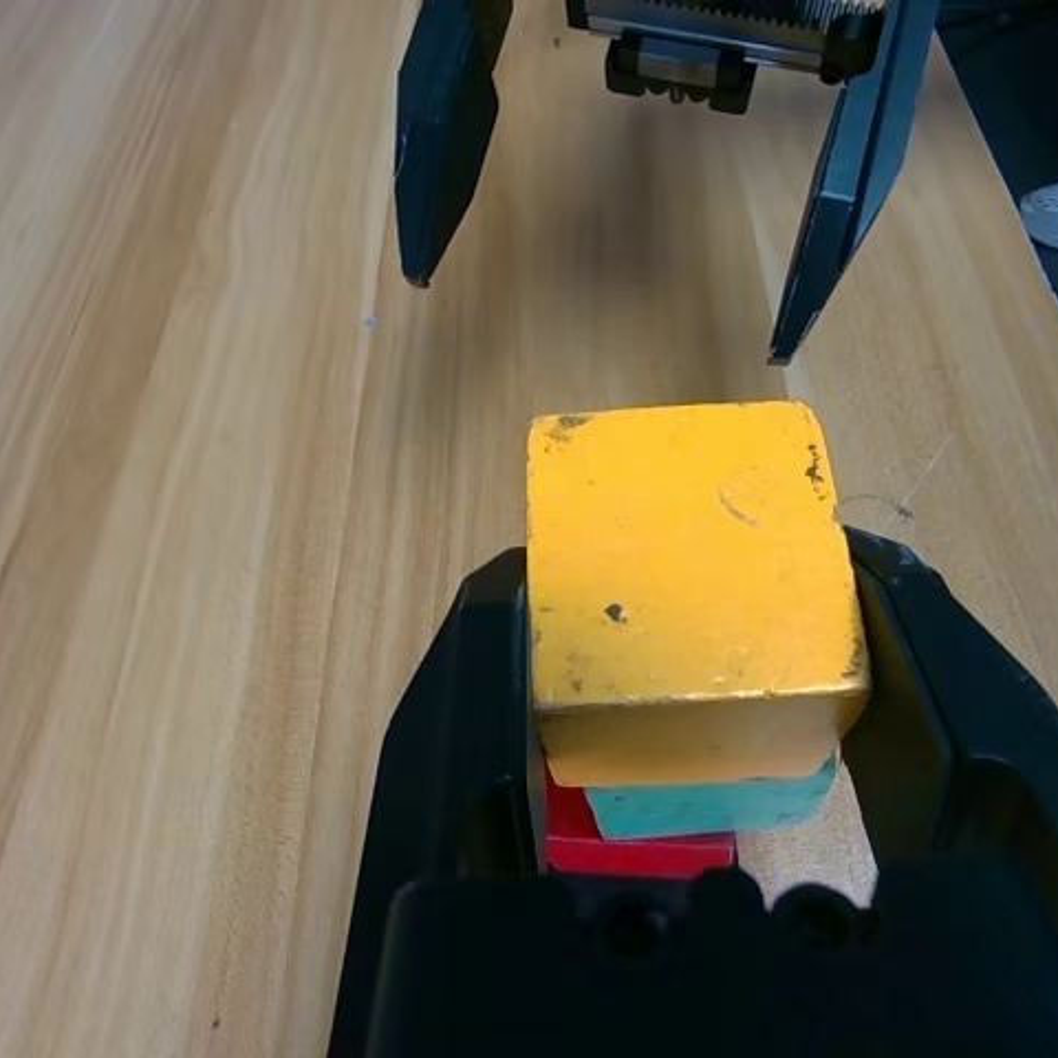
the way the yellow block at (691,583) has to move sideways to be horizontally centred in the shot: left.
In image terms, the vertical direction the red block at (578,849) must move to reach the yellow block at (691,583) is up.
Pushing the red block at (578,849) to the yellow block at (691,583) moves it, in depth from the camera, closer
